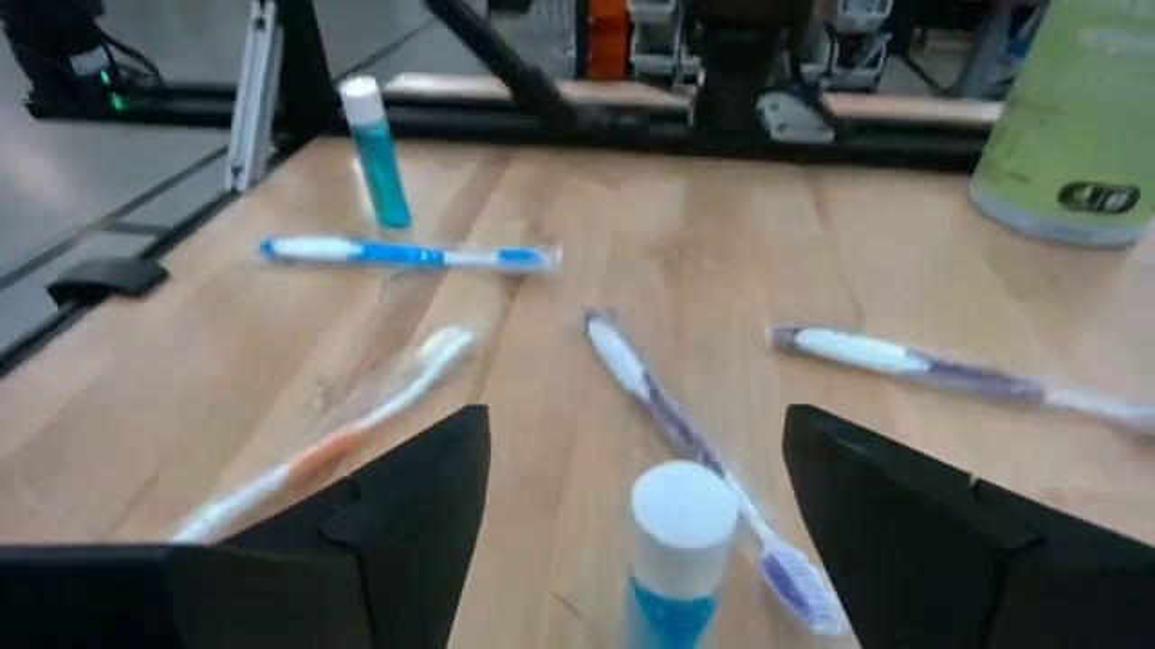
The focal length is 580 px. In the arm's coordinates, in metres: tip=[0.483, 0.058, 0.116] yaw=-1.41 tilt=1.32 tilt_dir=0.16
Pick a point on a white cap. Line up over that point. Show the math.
White cap: at (683, 503)
Going straight down, the gripper lands at: (630, 511)
Offset right in the image ≈ 0.011 m
Offset up in the image ≈ 0.001 m
Image right, in the arm's axes = (cos(yaw), sin(yaw)) = (cos(-1.41), sin(-1.41)) = (0.160, -0.987)
Image up, in the arm's axes = (-sin(yaw), cos(yaw)) = (0.987, 0.160)
Move = offset right × image right + offset up × image up = 0.011 × (0.160, -0.987) + 0.001 × (0.987, 0.160) = (0.003, -0.011) m
Goal = tip + move = (0.483, 0.058) + (0.003, -0.011) = (0.486, 0.047) m
Length of the move = √(0.003² + (-0.011)²) = 0.011 m
Lined up before the move (within 0.02 m)? 0.011 < 0.02, so yes
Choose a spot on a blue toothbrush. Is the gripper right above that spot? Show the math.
Blue toothbrush: at (318, 249)
Going straight down, the gripper lands at: (630, 511)
Offset right in the image ≈ -0.171 m
Offset up in the image ≈ 0.240 m
Image right, in the arm's axes = (cos(yaw), sin(yaw)) = (cos(-1.41), sin(-1.41)) = (0.160, -0.987)
Image up, in the arm's axes = (-sin(yaw), cos(yaw)) = (0.987, 0.160)
Move = offset right × image right + offset up × image up = -0.171 × (0.160, -0.987) + 0.240 × (0.987, 0.160) = (0.210, 0.207) m
Goal = tip + move = (0.483, 0.058) + (0.210, 0.207) = (0.693, 0.265) m
Length of the move = √(0.210² + 0.207²) = 0.295 m
Lined up (within 0.02 m)? 0.295 ≥ 0.02, so no
